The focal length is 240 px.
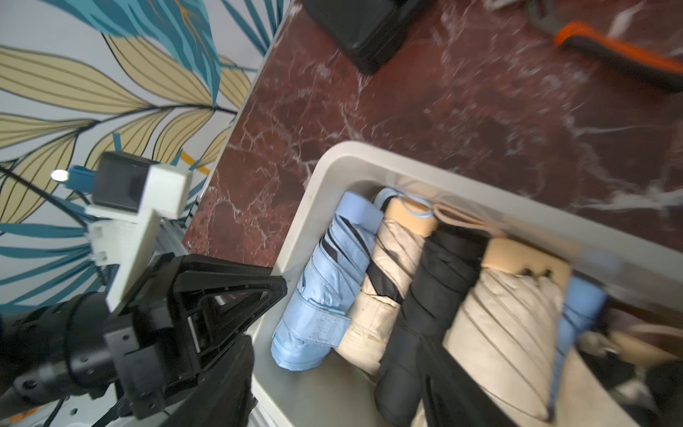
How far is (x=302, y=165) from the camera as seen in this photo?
394mm

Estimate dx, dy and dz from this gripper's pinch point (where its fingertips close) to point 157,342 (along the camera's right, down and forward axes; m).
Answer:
(-0.109, 0.024, 0.051)

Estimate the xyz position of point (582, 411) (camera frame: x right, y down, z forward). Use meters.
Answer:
(0.144, 0.109, 0.140)

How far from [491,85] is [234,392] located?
1.166 ft

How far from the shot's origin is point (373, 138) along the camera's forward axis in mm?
342

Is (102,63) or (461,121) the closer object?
(461,121)

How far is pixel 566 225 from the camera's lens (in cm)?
13.5

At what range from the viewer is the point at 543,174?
0.817ft

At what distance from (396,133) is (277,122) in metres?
0.22

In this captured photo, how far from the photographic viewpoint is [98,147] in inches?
16.00

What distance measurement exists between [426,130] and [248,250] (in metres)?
0.34

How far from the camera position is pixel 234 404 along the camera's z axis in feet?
0.26

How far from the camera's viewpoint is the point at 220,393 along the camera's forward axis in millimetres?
68

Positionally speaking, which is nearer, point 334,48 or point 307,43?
point 334,48

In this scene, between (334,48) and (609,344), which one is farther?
(334,48)

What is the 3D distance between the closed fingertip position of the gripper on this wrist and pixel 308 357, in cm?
15.0

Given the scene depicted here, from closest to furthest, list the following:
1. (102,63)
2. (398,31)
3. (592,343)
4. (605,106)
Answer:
1. (592,343)
2. (605,106)
3. (398,31)
4. (102,63)

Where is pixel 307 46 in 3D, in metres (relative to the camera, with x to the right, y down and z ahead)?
(-0.049, -0.270, 0.424)

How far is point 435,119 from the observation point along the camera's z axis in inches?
12.07

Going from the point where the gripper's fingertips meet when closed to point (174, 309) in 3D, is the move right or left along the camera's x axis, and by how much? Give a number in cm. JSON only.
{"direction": "left", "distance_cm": 10.6}

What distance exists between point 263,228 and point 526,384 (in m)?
0.37

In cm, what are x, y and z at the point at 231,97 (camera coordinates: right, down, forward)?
(-23.1, -23.3, 53.1)

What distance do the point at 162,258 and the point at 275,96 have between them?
0.34 m

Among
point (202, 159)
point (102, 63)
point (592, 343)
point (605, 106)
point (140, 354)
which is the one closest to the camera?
point (140, 354)

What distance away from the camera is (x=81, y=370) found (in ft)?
0.48

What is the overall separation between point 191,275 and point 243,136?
36.0cm

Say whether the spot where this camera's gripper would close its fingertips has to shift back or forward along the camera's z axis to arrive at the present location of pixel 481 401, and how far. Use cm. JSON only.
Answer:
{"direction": "back", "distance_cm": 3.2}
